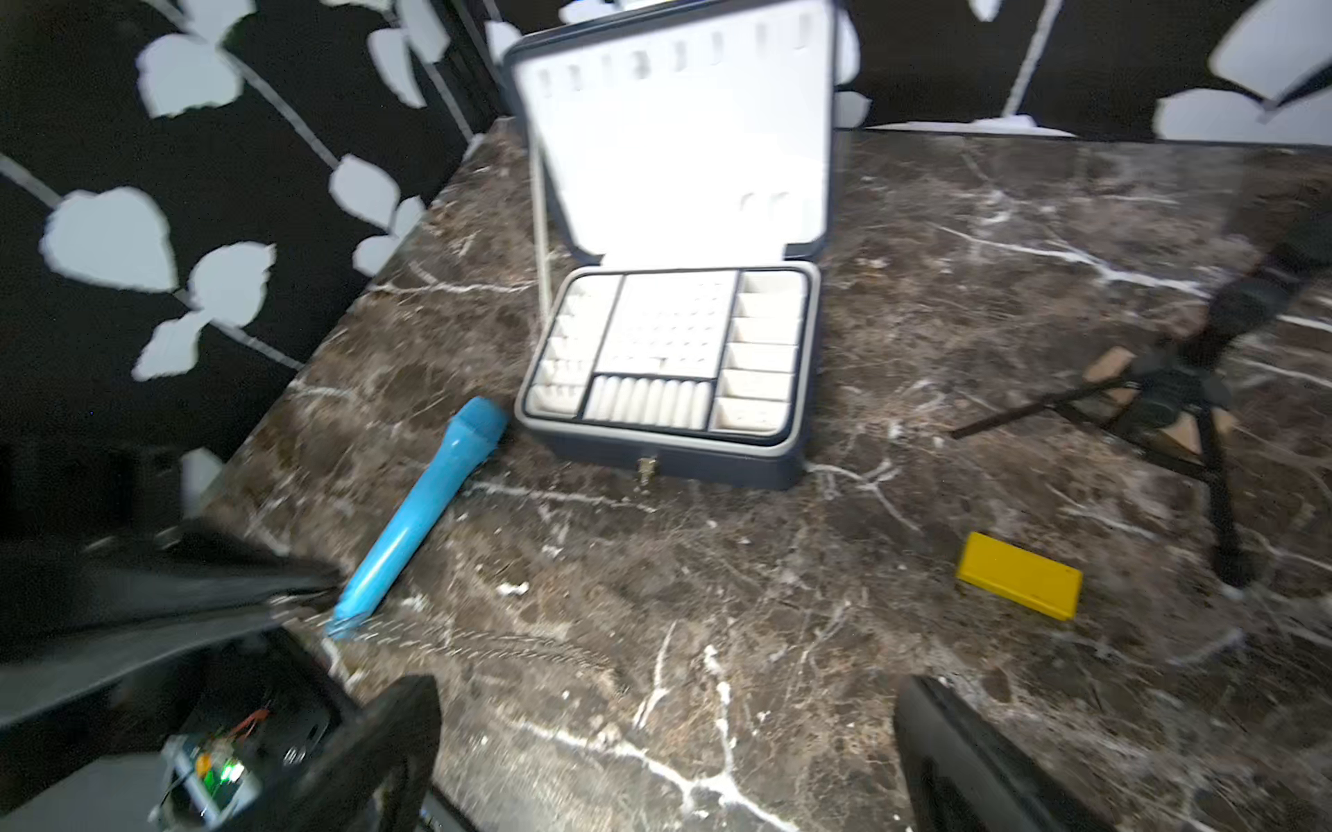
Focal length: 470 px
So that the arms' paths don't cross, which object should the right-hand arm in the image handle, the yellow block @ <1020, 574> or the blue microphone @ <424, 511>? the yellow block
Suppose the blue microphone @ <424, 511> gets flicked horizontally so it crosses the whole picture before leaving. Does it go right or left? right
